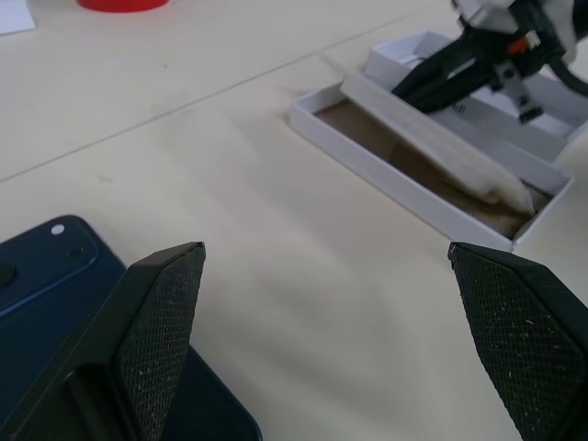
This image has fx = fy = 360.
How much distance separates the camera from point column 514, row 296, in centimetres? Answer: It's roughly 7cm from the lens.
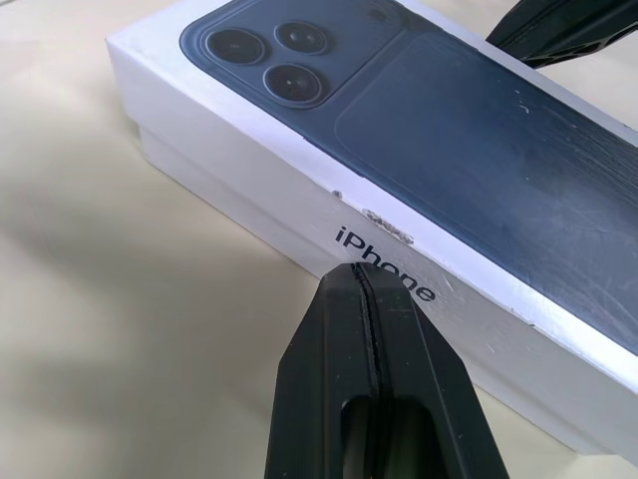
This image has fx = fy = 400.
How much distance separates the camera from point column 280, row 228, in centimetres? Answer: It's roughly 11cm from the lens.
